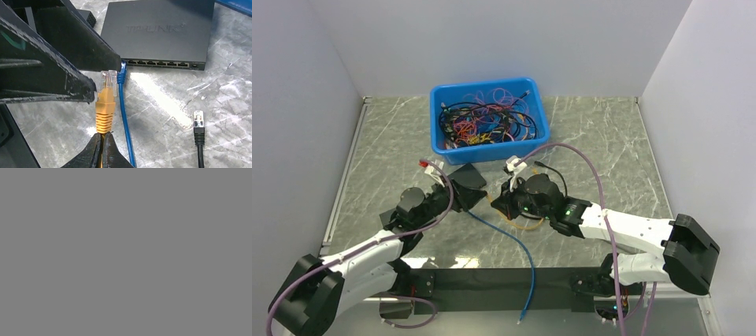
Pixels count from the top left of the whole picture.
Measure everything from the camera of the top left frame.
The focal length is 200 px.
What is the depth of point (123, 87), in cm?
30.8
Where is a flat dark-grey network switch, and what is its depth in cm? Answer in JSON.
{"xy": [160, 26], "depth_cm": 28.3}
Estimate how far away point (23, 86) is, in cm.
13.1
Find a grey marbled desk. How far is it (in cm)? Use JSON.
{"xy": [228, 94], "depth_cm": 25.5}
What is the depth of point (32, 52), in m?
0.115
